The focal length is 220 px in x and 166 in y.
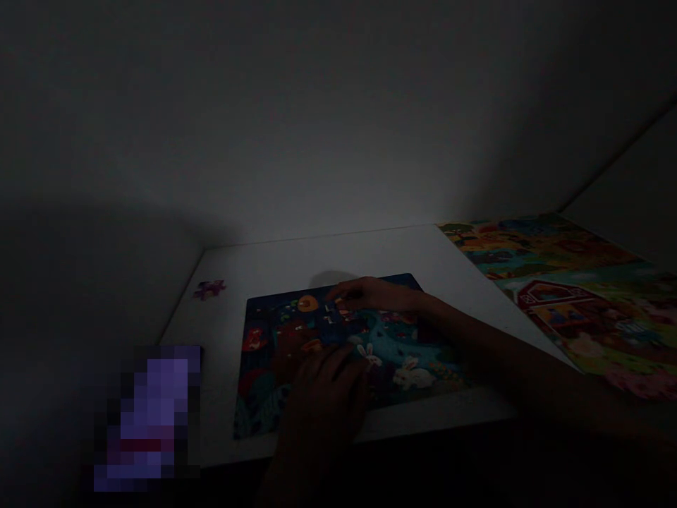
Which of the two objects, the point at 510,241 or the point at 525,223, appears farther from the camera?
the point at 525,223

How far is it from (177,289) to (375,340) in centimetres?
40.3

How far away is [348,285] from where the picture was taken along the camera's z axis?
0.344 m

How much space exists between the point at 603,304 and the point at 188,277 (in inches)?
29.80

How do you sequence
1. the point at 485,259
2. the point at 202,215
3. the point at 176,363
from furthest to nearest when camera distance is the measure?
the point at 202,215, the point at 485,259, the point at 176,363

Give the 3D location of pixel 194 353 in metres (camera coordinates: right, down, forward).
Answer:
(-0.209, 0.192, 0.318)

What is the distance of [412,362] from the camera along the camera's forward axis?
297mm

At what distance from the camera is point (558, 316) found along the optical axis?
1.130 ft

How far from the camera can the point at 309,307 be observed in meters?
0.377

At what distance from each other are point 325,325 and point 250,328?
122mm

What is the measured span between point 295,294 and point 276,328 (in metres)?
0.083

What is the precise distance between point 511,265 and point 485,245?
0.074 m

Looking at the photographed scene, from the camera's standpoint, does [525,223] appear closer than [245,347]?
No

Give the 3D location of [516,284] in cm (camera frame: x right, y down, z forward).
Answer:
(32.1, 7.5, 39.7)

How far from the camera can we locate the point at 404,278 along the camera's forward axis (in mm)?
418

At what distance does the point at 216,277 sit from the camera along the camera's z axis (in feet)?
1.482

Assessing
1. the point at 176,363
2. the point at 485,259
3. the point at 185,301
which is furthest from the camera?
the point at 485,259

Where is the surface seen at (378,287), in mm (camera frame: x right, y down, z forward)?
(60, 66, 328)

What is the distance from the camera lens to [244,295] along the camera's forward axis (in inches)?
16.13

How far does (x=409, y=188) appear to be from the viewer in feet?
1.811

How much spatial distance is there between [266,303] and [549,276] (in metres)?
0.528

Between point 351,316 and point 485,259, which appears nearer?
point 351,316

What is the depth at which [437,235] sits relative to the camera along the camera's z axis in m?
0.526
